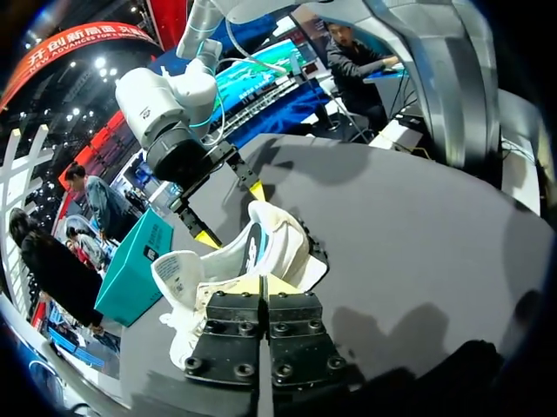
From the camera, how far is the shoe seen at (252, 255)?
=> 0.212 m
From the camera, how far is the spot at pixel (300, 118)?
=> 2.435 m
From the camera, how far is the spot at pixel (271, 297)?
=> 0.086 m
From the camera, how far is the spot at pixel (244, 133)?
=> 2.324 m
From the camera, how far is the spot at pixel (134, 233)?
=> 0.626 m
